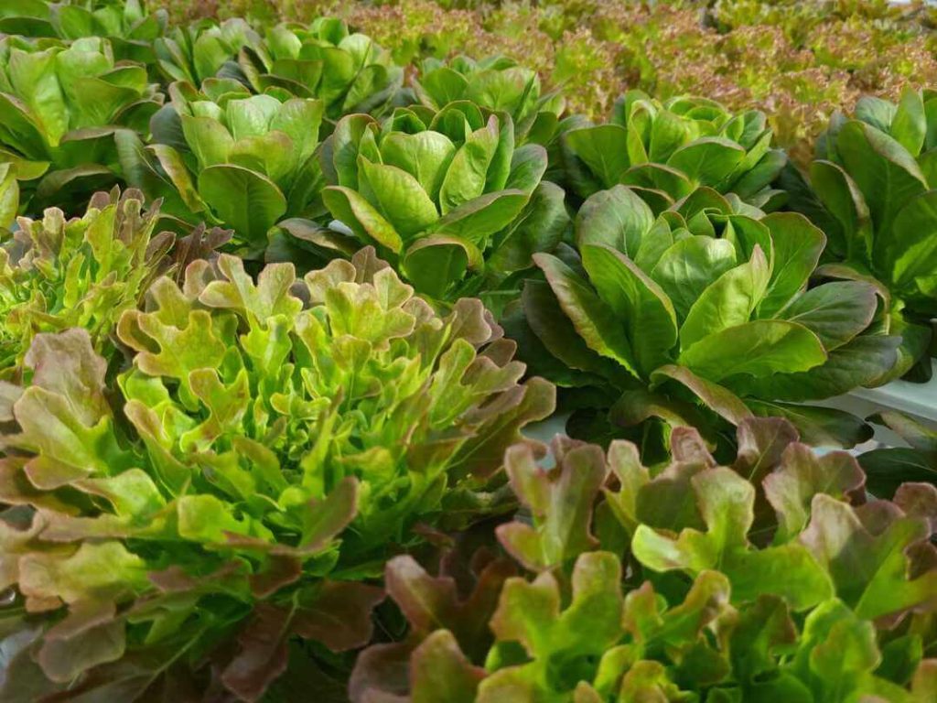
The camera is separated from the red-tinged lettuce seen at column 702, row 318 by 802mm.
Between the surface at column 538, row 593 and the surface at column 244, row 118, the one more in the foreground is the surface at column 538, row 593.
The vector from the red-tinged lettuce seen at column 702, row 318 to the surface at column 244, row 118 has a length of 404mm.
